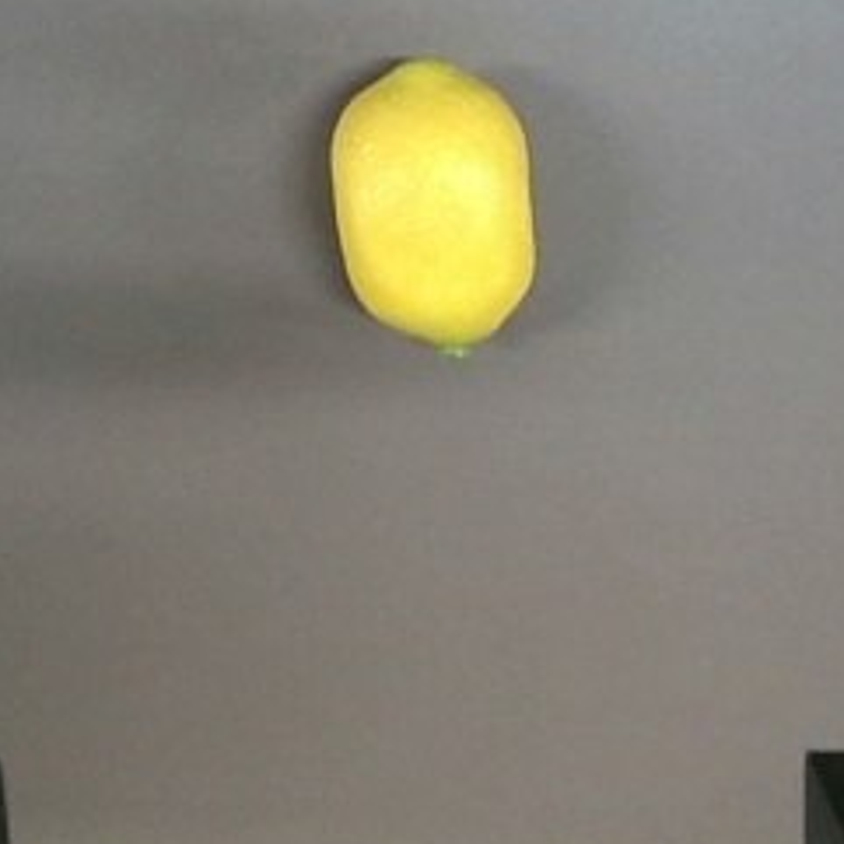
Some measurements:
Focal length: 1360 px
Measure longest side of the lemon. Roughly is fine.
I'd put the lemon at 88 millimetres.
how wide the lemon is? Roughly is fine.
I'd say 56 millimetres.
